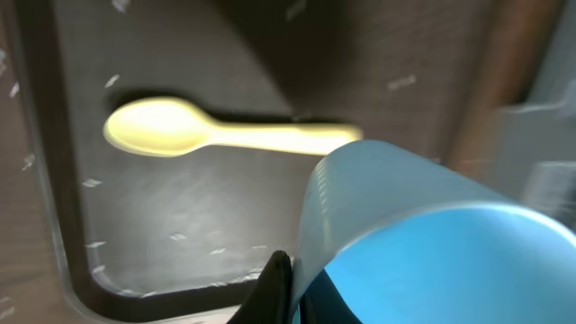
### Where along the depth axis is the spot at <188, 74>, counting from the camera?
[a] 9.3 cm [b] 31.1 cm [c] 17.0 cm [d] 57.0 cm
[c]

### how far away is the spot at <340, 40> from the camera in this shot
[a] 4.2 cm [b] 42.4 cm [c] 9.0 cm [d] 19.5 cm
[d]

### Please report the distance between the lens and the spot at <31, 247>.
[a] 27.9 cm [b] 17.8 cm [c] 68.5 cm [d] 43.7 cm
[b]

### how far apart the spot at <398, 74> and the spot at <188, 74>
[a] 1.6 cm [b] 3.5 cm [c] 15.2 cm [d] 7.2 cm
[c]

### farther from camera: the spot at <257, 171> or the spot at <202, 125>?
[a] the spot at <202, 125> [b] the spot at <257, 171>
[b]

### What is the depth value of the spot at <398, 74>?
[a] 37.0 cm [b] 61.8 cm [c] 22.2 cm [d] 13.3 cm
[c]

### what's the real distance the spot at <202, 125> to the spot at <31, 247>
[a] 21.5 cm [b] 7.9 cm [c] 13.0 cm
[c]

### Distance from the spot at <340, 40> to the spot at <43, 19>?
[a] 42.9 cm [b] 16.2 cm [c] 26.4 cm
[b]

